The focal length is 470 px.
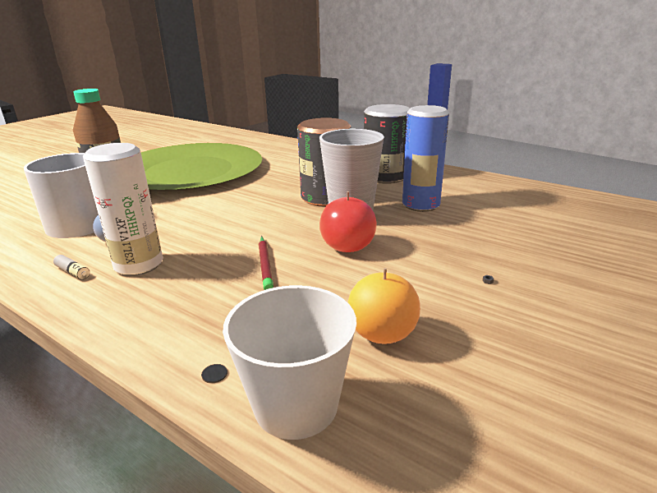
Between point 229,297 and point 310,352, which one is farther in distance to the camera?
point 229,297

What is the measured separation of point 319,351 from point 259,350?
0.145 feet

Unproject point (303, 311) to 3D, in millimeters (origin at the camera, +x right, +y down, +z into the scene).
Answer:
(-19, 48, 348)

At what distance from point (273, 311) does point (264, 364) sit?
77mm

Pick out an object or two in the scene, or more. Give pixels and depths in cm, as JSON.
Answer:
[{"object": "cup", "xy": [291, 338], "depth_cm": 35.6}, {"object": "battery", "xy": [71, 267], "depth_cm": 50.3}, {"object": "can", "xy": [424, 157], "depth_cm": 60.6}]

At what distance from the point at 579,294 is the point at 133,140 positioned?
0.902 meters

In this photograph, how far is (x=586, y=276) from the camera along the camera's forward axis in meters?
0.491

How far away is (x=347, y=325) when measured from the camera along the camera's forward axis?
0.317 metres

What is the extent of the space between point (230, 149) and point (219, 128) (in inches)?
9.00

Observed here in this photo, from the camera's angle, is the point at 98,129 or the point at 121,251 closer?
the point at 121,251

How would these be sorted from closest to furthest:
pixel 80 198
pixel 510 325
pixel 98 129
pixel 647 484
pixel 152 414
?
pixel 647 484
pixel 152 414
pixel 510 325
pixel 80 198
pixel 98 129

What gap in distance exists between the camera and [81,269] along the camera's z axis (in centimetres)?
49.9

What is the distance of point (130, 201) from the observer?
47.2 centimetres

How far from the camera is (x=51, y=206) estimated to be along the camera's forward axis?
0.575 metres

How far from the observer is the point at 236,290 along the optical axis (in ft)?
1.576

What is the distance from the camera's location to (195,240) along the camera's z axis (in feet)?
1.912

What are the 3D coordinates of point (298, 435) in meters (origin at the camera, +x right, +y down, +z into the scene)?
(-0.020, 0.127, 0.314)

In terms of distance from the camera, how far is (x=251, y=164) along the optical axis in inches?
31.60
